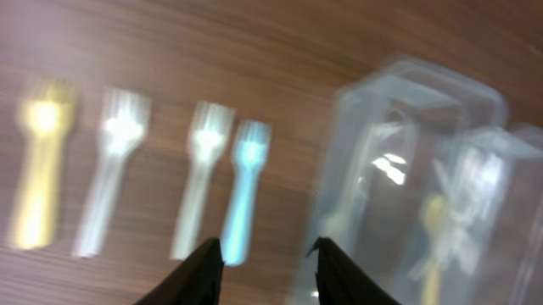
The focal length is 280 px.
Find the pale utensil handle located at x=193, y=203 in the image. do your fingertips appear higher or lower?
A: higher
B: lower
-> B: lower
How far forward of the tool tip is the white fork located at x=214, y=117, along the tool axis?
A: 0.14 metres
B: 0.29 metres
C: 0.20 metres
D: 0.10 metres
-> C: 0.20 metres
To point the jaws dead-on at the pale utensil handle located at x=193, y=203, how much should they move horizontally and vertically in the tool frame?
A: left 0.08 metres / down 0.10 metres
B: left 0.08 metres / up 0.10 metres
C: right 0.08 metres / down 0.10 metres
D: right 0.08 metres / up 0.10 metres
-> A: left 0.08 metres / down 0.10 metres
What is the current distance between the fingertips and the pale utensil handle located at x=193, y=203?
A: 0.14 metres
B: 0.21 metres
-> B: 0.21 metres
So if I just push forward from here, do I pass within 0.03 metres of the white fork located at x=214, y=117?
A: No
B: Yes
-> A: No
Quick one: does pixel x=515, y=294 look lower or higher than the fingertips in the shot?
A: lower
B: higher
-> A: lower
